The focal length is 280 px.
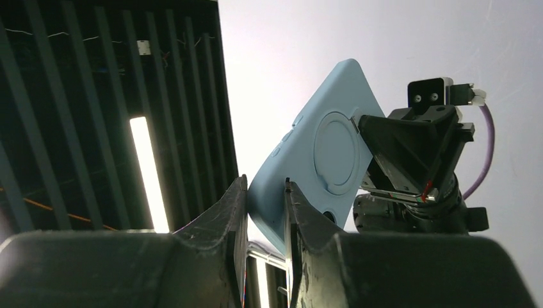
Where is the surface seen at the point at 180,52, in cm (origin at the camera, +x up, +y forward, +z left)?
(74.2, 199.6, 66.8)

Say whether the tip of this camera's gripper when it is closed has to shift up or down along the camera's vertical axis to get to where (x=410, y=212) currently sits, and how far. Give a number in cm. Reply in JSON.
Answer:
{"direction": "down", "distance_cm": 4.7}

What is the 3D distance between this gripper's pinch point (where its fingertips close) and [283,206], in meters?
0.015

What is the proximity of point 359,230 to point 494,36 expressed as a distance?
42.2 cm

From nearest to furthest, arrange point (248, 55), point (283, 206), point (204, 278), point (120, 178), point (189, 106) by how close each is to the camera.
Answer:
point (204, 278) < point (283, 206) < point (248, 55) < point (120, 178) < point (189, 106)

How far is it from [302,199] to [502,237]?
658mm

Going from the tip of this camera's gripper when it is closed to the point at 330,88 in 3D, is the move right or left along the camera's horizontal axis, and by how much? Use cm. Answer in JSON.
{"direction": "right", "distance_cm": 4.2}

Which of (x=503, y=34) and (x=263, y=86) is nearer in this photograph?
(x=503, y=34)

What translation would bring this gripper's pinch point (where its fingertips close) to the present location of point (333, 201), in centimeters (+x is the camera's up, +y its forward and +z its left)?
(-1.4, 3.4, -4.3)

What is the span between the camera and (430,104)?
30.2 cm

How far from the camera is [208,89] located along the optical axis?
2.241 metres

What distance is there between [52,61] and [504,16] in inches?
73.88

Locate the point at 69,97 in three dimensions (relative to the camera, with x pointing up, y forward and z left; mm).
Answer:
(326, 1548, 1150)

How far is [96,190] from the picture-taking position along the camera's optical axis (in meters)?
1.758

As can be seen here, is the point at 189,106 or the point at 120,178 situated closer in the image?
the point at 120,178

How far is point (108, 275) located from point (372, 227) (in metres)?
0.347

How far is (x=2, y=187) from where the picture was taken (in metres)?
1.474

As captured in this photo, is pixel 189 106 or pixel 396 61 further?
pixel 189 106

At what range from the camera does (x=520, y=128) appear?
491 mm

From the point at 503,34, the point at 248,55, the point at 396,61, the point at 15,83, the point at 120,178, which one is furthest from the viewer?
the point at 120,178

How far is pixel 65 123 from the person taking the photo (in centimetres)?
156.2

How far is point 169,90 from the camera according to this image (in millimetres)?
1987

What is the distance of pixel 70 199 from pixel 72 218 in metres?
0.128

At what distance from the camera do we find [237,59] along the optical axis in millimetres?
807

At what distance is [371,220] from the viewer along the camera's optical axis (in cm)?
34.1

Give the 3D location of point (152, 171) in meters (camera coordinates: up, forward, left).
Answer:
(-0.119, 1.971, 0.864)

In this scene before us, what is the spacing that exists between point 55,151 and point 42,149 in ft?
0.190
